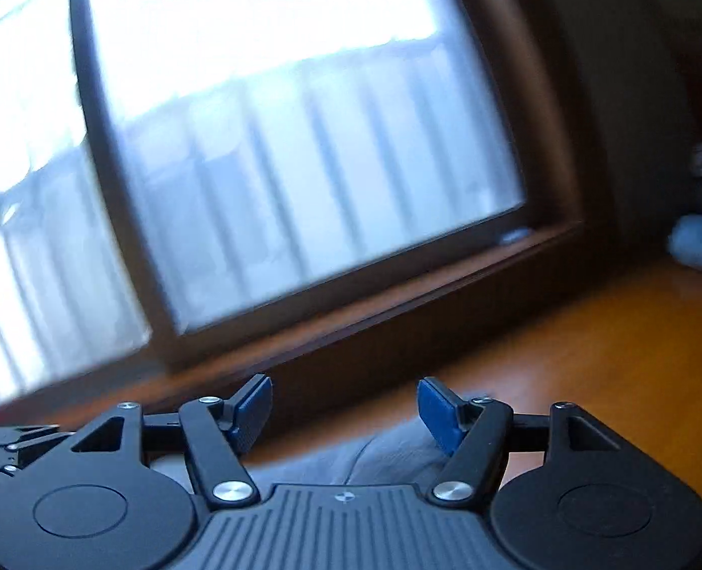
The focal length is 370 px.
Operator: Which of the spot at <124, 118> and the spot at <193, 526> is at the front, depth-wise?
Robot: spot at <193, 526>
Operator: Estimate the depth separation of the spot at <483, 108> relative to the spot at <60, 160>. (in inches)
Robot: 5.9
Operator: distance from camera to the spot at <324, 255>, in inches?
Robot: 22.6
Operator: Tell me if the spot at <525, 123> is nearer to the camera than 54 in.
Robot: Yes
